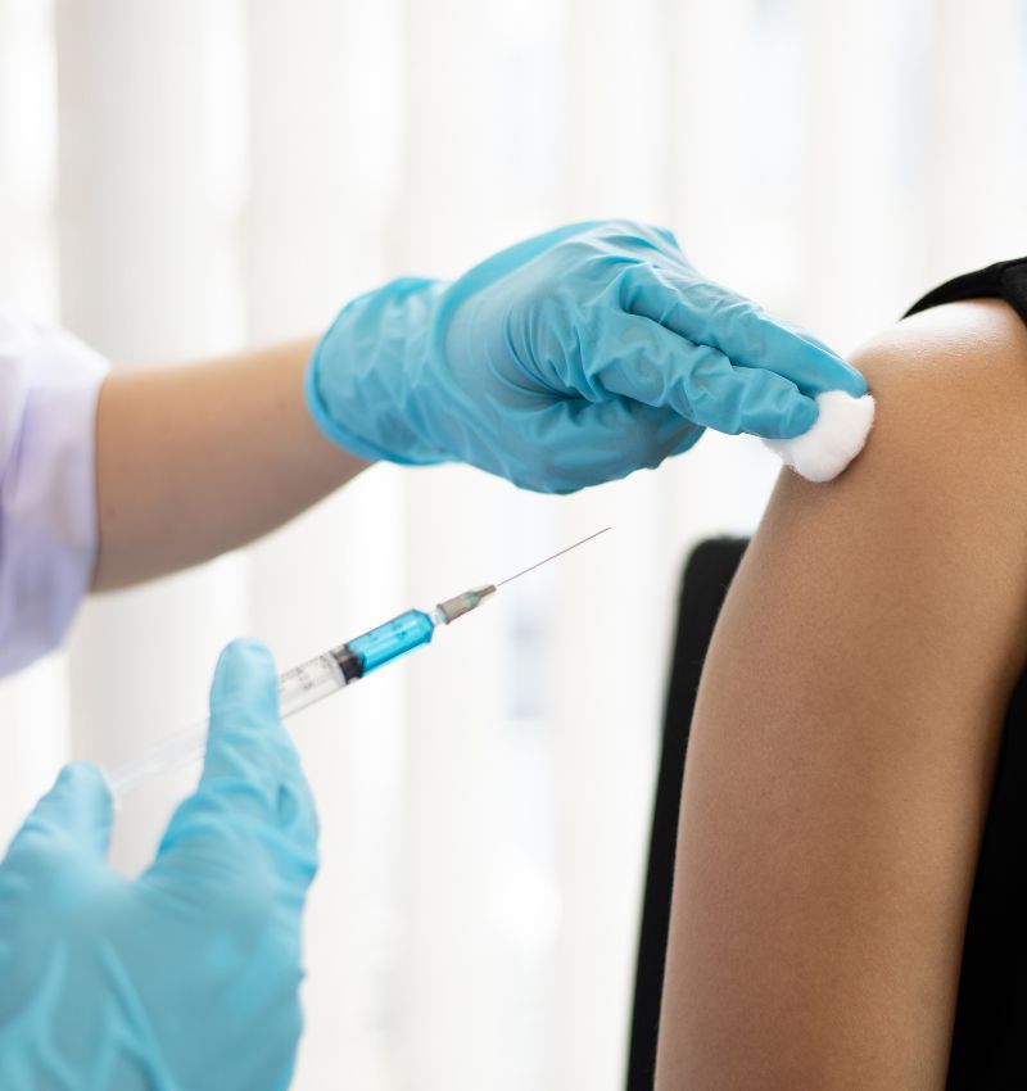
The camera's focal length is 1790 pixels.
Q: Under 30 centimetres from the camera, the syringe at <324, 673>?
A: no
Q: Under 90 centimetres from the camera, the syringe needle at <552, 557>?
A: yes
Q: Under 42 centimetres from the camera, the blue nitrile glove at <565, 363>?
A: no
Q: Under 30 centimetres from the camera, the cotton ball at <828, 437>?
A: no
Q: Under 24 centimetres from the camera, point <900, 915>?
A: no
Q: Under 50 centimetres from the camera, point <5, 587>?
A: no
